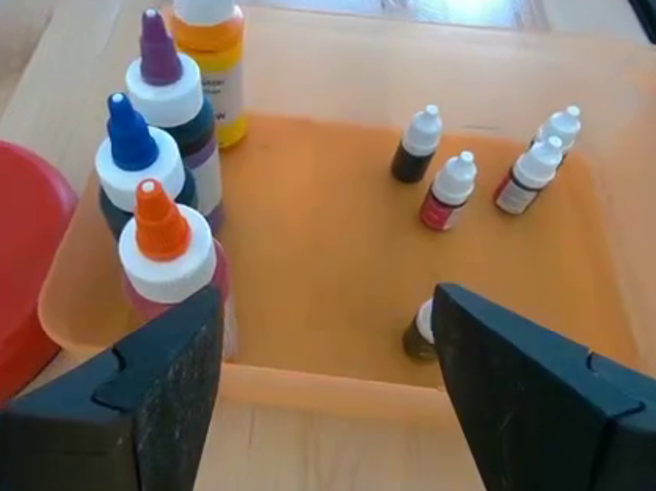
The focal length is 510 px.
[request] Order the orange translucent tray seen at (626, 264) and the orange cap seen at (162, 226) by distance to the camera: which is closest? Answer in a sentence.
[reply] Measured from the camera, the closer of the orange translucent tray seen at (626, 264) and the orange cap seen at (162, 226) is the orange cap.
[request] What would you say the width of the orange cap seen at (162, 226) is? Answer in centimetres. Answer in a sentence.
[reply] A grasp on the orange cap seen at (162, 226) requires a jaw opening of about 1.4 cm.
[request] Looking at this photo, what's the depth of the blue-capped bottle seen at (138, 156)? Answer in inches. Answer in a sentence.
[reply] The camera sees the blue-capped bottle seen at (138, 156) at a depth of 6.2 in.
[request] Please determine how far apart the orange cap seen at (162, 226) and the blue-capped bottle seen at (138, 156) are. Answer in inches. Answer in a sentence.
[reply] As the crow flies, the orange cap seen at (162, 226) to the blue-capped bottle seen at (138, 156) is 1.3 in.
